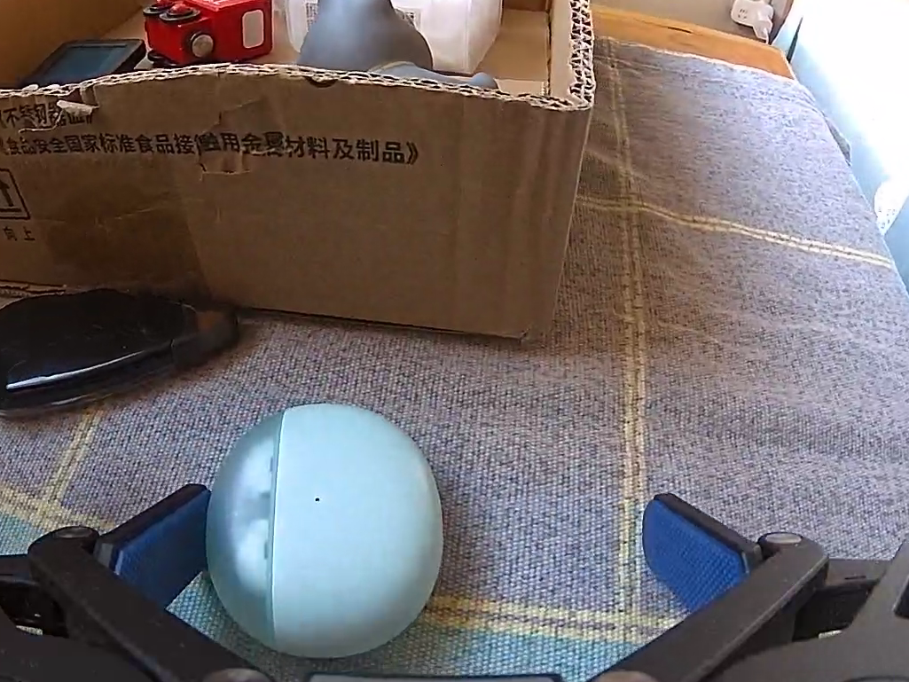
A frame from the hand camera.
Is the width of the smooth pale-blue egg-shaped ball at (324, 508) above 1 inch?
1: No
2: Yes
2

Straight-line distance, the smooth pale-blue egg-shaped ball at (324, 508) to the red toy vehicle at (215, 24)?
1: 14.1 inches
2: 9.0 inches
2

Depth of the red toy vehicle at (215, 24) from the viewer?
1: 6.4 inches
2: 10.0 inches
2

